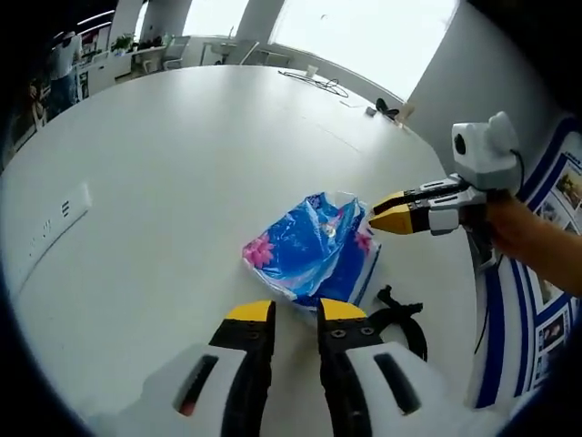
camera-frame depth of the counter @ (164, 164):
0.19 m.
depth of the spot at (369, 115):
0.78 m.
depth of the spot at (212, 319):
0.12 m.
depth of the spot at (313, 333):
0.14 m.
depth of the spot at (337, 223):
0.19 m.
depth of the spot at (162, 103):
0.28 m.
